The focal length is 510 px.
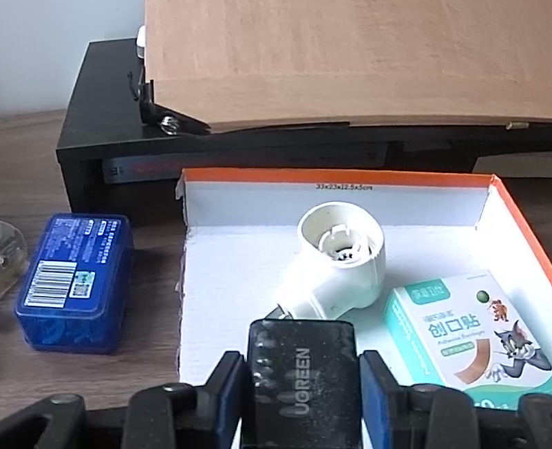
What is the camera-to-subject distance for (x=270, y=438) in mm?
127

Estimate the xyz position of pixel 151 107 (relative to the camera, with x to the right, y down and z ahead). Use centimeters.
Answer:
(-7.9, -7.3, 31.0)

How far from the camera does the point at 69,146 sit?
1.024 ft

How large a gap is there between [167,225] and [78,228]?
75mm

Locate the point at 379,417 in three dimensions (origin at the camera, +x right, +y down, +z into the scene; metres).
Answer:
(0.023, 0.043, 0.107)

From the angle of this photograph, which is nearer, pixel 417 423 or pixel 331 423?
pixel 417 423

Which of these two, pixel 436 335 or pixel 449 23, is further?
pixel 449 23

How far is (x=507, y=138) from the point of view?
1.212 feet

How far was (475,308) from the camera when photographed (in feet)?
0.924

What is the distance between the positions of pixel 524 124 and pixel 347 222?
17.5cm

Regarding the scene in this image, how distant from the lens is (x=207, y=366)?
282 mm

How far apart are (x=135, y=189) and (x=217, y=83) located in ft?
0.422

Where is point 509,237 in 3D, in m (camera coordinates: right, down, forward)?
(0.165, 0.008, 0.338)

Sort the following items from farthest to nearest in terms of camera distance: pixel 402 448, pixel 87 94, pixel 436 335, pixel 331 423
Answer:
pixel 87 94 > pixel 436 335 > pixel 331 423 > pixel 402 448

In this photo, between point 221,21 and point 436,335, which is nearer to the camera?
point 436,335

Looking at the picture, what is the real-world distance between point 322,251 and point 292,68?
0.134 m

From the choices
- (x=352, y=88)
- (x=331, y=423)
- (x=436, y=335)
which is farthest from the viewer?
(x=352, y=88)

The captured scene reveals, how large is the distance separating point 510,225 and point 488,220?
33mm

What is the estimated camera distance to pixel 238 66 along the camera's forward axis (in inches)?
13.36

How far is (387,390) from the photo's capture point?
0.110 meters

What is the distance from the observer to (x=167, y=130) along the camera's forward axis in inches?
12.29

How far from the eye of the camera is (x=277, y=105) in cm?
31.9

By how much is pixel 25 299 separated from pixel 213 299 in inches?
4.62
